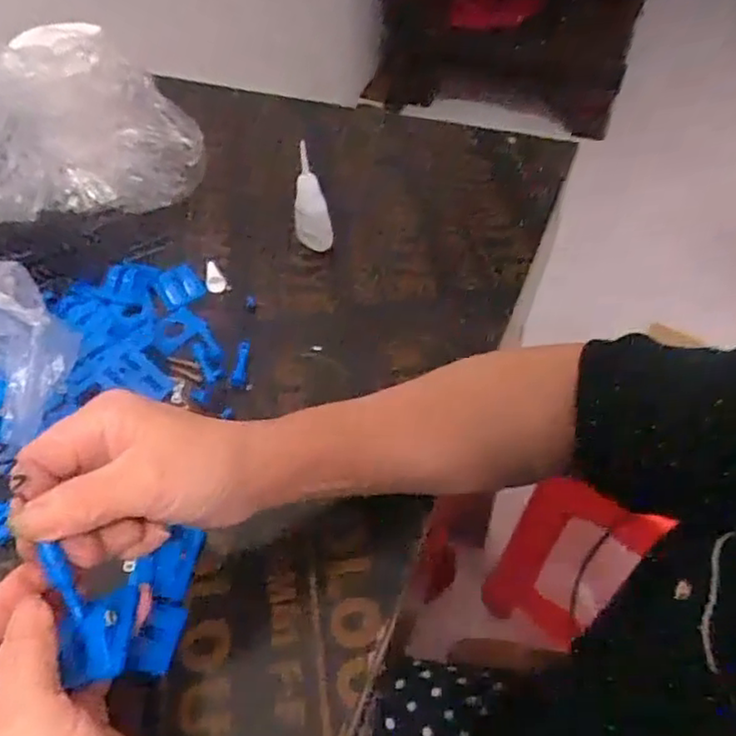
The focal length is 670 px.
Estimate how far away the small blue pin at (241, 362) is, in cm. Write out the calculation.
Endpoints: (242, 341), (237, 389)
Actual size ≈ 3.5 cm
Apparent size = sqrt((242 - 237)^2 + (389 - 341)^2) = 48 px
Depth = focal length * actual size / apparent size = 670 * 3.5 / 48 = 48.9 cm
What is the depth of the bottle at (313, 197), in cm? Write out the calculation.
Endpoints: (300, 140), (323, 252)
Actual size ≈ 9.3 cm
Apparent size = sqrt((323 - 300)^2 + (252 - 140)^2) = 114 px
Depth = focal length * actual size / apparent size = 670 * 9.3 / 114 = 54.7 cm
